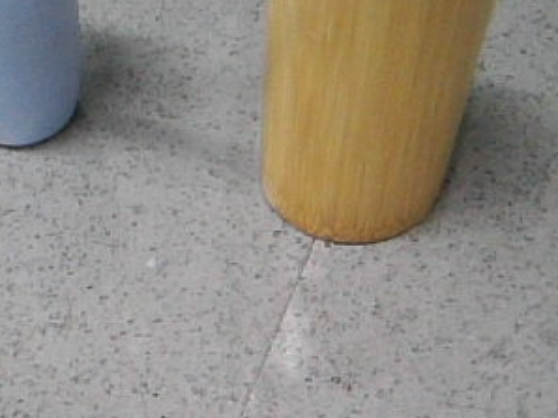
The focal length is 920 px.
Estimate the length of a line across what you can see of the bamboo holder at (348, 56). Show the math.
Real size: about 7.4 cm
Edges: (267, 54), (477, 61)
Size in pixels = sqrt((477 - 267)^2 + (61 - 54)^2) = 210 px
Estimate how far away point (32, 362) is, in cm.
36.9
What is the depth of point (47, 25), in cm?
37.9
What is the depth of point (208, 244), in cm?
39.9
